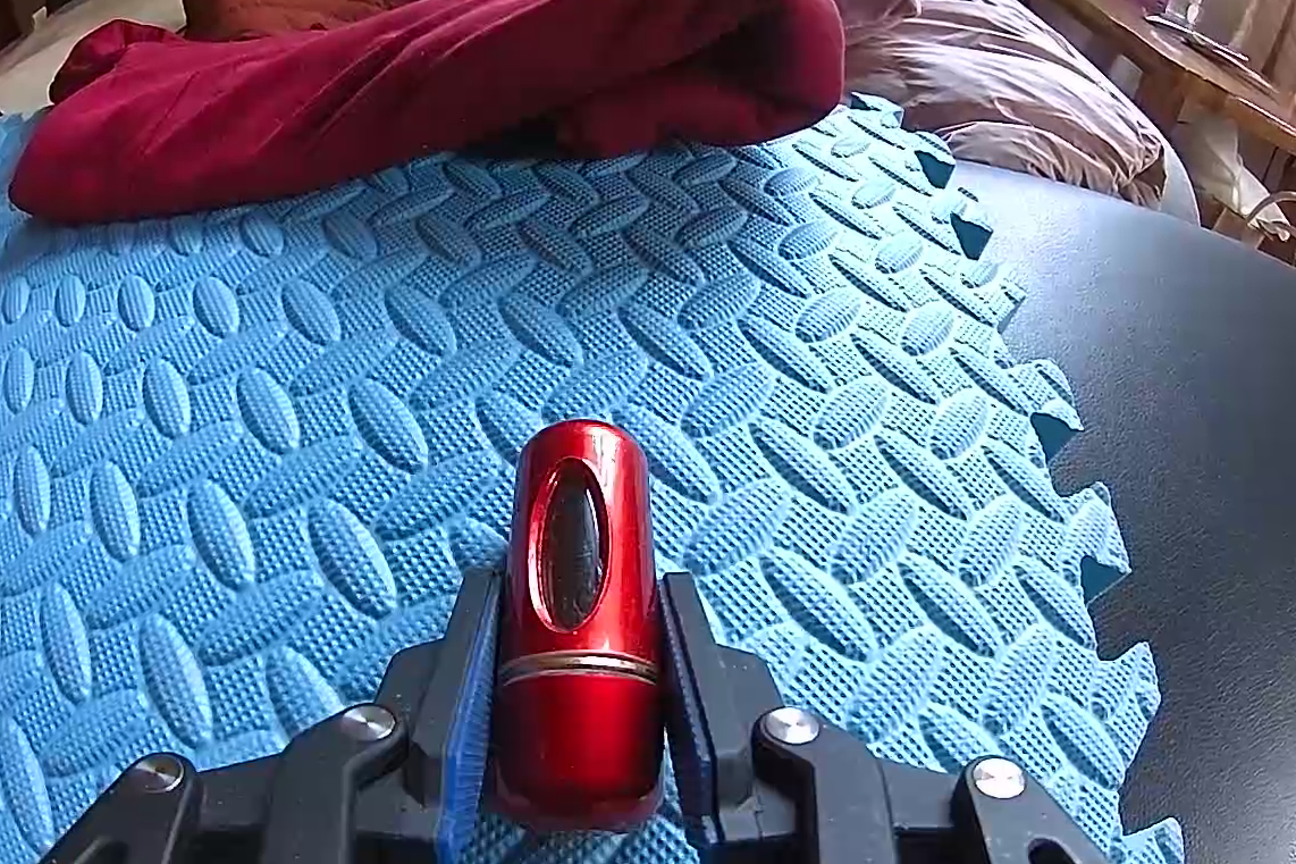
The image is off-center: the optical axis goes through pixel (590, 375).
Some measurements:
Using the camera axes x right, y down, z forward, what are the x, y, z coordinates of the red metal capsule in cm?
(0.0, 4.5, 9.5)
